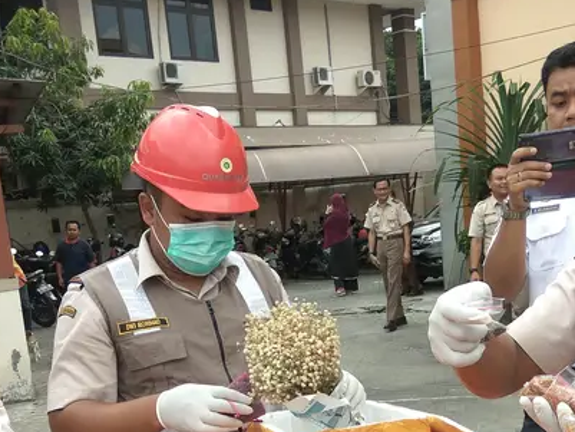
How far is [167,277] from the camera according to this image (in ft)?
6.55

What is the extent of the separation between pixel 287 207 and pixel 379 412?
1704cm

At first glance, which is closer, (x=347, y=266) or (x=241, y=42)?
(x=347, y=266)

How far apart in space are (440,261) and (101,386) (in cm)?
1068

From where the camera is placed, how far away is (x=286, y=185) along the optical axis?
18.3m

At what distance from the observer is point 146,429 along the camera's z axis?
1683mm

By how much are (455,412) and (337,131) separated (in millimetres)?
14545

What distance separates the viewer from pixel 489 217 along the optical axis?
615 centimetres

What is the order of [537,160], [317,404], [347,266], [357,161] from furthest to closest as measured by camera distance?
[357,161] → [347,266] → [537,160] → [317,404]

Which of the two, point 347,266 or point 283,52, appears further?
point 283,52

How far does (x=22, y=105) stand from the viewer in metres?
7.45

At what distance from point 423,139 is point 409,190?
1.54m

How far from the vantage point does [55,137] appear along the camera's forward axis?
12.9 m

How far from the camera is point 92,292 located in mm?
1907

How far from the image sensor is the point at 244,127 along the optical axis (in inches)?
698

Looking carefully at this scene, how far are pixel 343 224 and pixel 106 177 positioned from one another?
459 centimetres

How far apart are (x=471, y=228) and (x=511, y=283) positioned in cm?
436

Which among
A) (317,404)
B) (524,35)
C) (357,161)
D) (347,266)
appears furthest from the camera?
(357,161)

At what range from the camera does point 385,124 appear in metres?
20.8

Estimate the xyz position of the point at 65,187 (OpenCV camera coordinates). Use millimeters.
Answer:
(-4063, -522, 13371)

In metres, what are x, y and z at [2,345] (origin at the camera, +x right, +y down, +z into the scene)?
(-2.69, 1.23, 6.90)

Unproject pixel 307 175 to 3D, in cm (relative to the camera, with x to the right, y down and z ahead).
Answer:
(49, -94, 1655)
